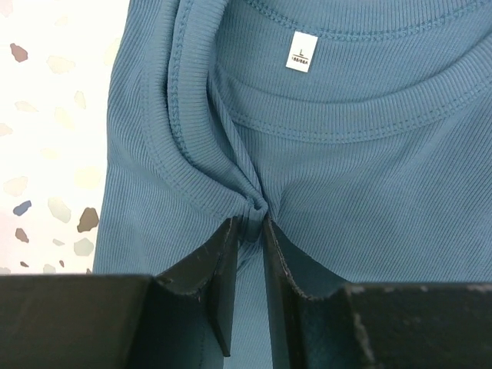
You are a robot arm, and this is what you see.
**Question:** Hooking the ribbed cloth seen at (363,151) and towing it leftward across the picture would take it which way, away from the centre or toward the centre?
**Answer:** toward the centre

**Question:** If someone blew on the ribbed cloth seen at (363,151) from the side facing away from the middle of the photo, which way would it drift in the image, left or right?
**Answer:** left

